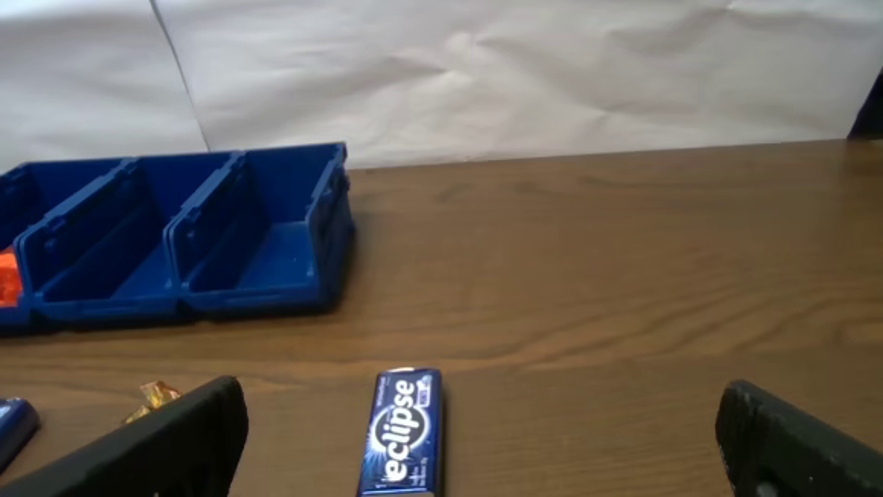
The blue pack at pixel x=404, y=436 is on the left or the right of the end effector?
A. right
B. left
B. left
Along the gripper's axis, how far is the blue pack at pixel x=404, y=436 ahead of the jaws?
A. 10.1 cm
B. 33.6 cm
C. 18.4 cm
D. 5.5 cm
A. 10.1 cm
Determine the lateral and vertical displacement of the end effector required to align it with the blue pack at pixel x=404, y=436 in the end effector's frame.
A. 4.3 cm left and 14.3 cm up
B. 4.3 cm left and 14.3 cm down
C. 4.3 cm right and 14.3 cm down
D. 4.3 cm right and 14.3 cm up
B. 4.3 cm left and 14.3 cm down
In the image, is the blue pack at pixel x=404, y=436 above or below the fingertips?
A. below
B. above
A. below
